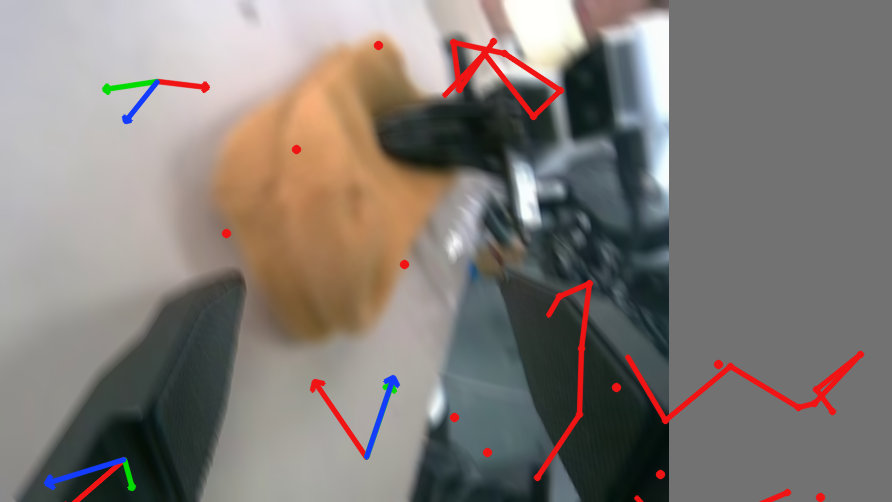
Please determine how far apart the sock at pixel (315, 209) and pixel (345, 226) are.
1.0 cm
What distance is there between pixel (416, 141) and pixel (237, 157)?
11.7 cm
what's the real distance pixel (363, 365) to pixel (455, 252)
13.1 cm
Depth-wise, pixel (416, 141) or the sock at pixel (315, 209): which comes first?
the sock at pixel (315, 209)
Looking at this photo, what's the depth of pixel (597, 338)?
6.7 cm
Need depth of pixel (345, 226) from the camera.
11.7 cm
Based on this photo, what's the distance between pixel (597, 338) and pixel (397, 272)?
10.0 cm
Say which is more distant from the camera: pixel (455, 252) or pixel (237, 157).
pixel (455, 252)
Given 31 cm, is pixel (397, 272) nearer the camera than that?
yes
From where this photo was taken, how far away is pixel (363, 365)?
16.7 cm
